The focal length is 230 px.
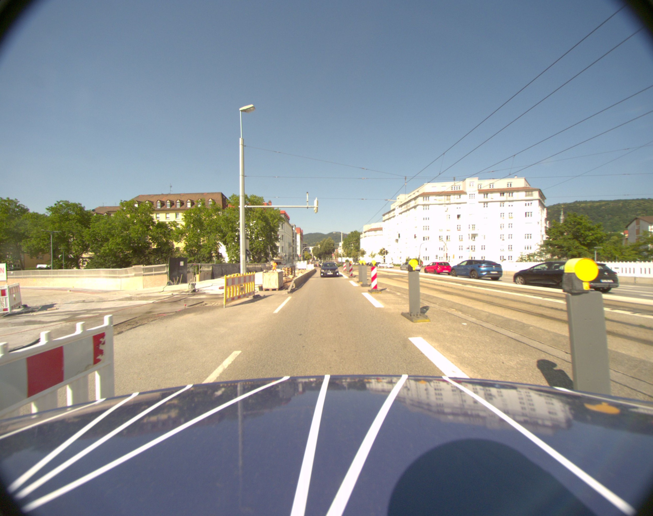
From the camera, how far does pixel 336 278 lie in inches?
841

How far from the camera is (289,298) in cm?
1010

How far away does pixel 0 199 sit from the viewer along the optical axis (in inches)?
2029

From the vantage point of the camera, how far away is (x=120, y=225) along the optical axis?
47.5 metres

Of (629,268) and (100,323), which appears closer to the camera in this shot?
(100,323)

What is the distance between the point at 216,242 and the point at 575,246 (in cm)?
6811

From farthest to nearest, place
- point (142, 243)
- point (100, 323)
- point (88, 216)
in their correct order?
point (88, 216), point (142, 243), point (100, 323)

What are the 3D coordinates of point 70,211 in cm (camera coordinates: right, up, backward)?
(-6058, 1165, -5396)

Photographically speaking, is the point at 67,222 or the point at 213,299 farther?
the point at 67,222

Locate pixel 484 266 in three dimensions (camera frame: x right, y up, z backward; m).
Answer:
(11.44, -0.41, -16.76)

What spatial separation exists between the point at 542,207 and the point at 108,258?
108 meters

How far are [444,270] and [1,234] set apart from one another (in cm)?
8663

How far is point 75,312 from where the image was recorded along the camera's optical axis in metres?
9.28

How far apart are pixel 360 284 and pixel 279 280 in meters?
5.31

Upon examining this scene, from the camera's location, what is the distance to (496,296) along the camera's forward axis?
8.86 m

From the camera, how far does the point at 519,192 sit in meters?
59.1

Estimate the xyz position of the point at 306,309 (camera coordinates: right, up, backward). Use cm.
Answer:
(-73, -168, -793)

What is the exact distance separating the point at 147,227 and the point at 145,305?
56875 mm

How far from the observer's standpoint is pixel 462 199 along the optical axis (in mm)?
61657

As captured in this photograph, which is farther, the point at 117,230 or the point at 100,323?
the point at 117,230

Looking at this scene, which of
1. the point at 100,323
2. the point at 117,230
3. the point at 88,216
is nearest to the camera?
the point at 100,323

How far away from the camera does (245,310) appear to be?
26.2 feet

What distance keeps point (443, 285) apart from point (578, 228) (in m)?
46.4
